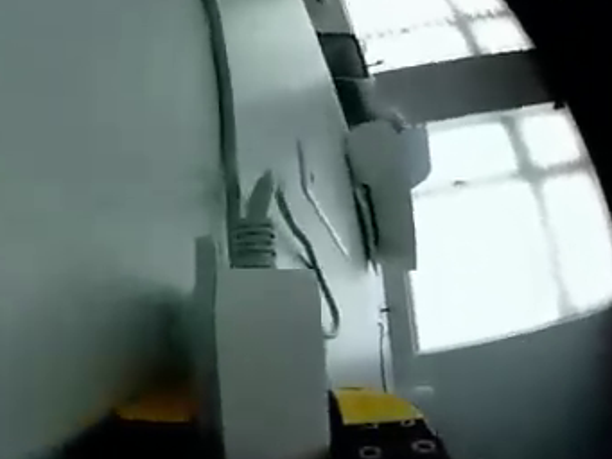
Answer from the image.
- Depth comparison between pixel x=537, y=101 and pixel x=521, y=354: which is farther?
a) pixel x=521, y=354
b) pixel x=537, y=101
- b) pixel x=537, y=101
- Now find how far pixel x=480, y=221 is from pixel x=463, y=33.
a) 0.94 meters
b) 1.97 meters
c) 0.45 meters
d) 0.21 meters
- b) 1.97 meters
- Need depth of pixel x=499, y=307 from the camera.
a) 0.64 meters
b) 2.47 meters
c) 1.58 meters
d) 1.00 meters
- b) 2.47 meters
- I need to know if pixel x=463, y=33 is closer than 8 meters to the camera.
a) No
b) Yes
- b) Yes
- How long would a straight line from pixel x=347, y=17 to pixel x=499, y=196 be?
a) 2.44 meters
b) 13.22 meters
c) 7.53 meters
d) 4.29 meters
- a) 2.44 meters
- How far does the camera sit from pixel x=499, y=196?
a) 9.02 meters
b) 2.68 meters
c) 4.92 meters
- b) 2.68 meters
